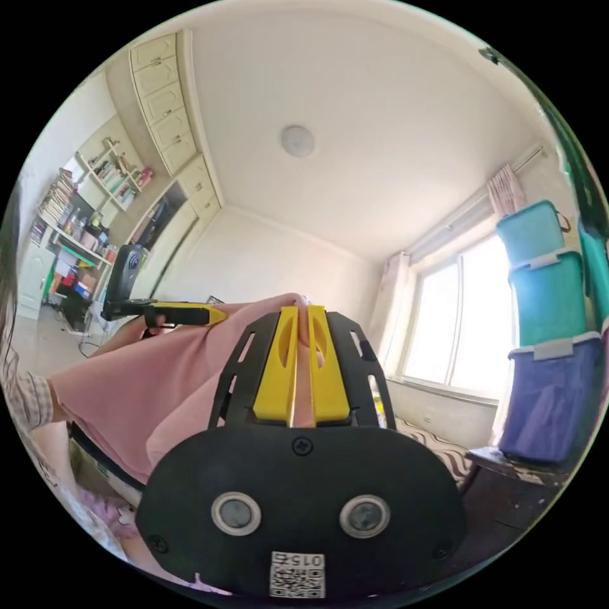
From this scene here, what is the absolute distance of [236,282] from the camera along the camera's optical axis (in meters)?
2.906

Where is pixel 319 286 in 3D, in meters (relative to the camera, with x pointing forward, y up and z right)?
(3.136, 0.400, 0.293)

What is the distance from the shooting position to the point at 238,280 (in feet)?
9.579

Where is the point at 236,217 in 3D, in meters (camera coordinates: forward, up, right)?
(3.123, 1.780, -1.297)

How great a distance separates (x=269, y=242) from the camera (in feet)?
10.318

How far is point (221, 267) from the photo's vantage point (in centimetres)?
290.1

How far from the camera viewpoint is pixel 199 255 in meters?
2.851

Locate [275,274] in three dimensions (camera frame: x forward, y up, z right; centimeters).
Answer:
(305.0, 60.0, -47.8)

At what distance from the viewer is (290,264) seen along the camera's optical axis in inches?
123.09

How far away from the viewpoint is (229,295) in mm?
2844

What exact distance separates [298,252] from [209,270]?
5.304ft

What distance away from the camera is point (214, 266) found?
2879mm

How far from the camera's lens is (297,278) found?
3.101m
